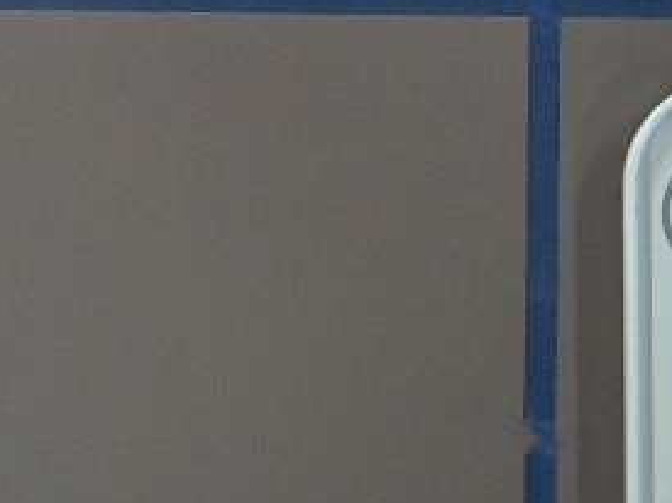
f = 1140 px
<question>Not the pixel distance, the real one: how far is the surface at [25, 37] from the surface at [255, 50]?</question>
<answer>7.2 centimeters.</answer>
<question>How much distance separates the camera from the surface at [255, 50]?</question>
<answer>35.0 centimeters.</answer>
<question>Depth of the surface at [277, 89] from the viewer?</question>
<answer>35.1 centimeters.</answer>
<question>What's the camera depth reading for the surface at [306, 426]?</question>
<answer>36.0 centimeters.</answer>
